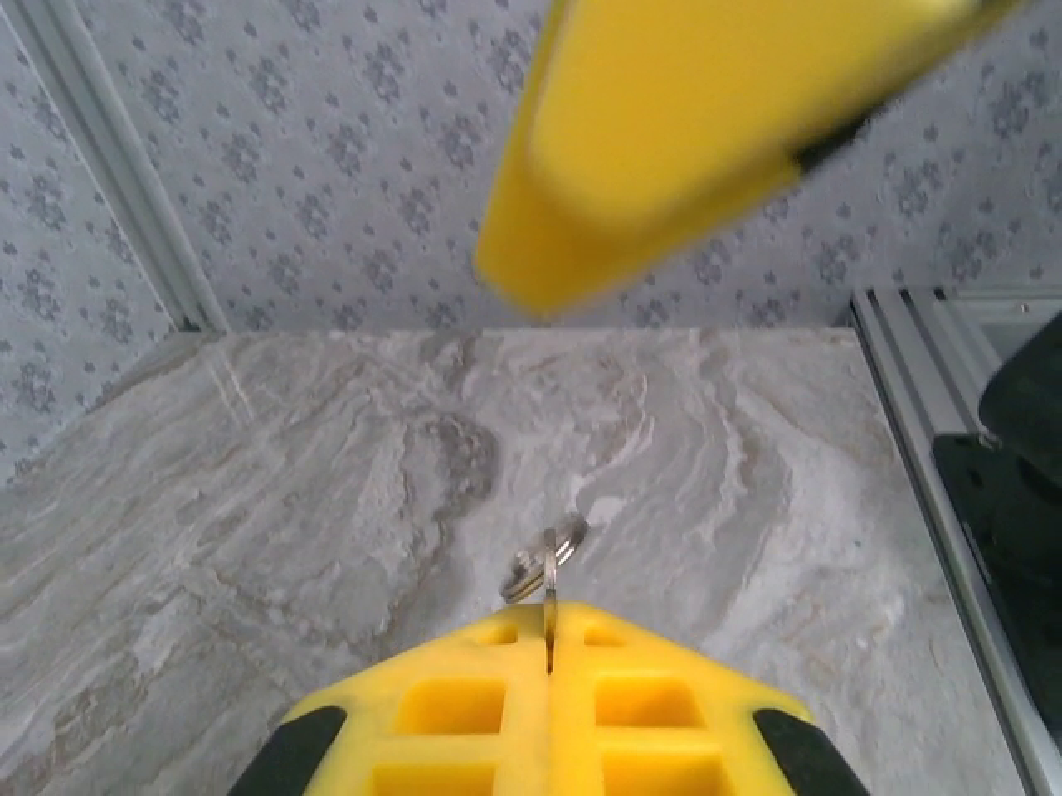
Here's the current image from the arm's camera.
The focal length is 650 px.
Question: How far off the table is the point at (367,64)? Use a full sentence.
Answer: Measured up from the table, the point at (367,64) is at 23.4 centimetres.

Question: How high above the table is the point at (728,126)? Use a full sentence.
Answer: Relative to the table, the height of the point at (728,126) is 31.9 centimetres.

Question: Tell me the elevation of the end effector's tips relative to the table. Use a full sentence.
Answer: To bring its tips level with the table, the hand must descend 25.3 centimetres.

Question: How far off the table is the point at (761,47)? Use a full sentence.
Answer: The point at (761,47) is 32.5 centimetres above the table.

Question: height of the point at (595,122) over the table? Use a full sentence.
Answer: Measured up from the table, the point at (595,122) is at 32.0 centimetres.

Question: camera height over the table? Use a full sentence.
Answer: The lens's height over the table is 33.8 centimetres.

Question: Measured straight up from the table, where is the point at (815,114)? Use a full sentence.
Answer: Relative to the table, the height of the point at (815,114) is 31.9 centimetres.

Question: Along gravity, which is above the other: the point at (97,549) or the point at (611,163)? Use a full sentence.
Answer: Of the point at (97,549) and the point at (611,163), the point at (611,163) is higher.

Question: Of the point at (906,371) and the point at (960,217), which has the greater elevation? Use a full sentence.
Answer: The one that's higher is the point at (960,217).

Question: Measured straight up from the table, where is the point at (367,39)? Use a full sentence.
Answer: Measured up from the table, the point at (367,39) is at 25.3 centimetres.

